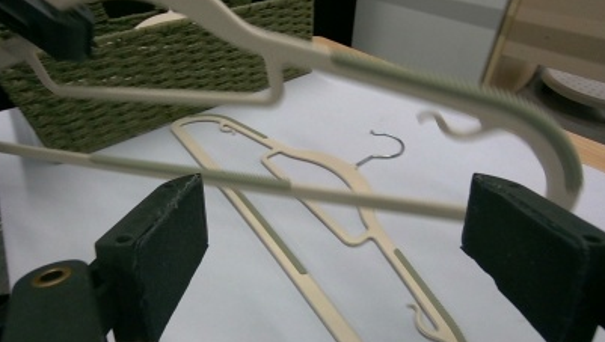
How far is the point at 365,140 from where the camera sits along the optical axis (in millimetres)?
389

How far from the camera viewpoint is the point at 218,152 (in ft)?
1.24

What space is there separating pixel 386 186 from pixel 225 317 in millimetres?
192

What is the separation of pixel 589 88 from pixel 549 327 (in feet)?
6.45

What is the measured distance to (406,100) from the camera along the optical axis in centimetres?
46.2

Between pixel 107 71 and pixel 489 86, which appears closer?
pixel 107 71

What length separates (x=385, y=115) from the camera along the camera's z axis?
1.414 ft

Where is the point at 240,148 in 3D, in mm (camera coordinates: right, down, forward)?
(-72, -26, 384)

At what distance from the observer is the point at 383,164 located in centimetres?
35.5

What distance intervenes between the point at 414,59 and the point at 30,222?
1.63 metres

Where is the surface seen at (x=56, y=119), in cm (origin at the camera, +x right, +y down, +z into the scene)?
(-26.1, -5.5, 34.9)

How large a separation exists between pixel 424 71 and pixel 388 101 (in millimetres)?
1281

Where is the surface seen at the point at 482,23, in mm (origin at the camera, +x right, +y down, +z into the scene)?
(716, -590, 1290)

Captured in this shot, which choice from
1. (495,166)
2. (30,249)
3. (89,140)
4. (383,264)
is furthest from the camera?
(89,140)

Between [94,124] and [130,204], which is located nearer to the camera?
[130,204]

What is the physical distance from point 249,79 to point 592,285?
455 mm

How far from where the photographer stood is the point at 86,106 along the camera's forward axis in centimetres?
35.9

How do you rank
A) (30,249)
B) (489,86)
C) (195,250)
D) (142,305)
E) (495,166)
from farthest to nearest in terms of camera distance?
1. (489,86)
2. (495,166)
3. (30,249)
4. (195,250)
5. (142,305)

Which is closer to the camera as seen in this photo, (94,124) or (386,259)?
(386,259)

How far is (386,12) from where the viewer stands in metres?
1.58

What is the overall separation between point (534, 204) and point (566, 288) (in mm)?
20

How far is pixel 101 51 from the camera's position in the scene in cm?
34.4

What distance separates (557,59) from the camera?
3.871ft
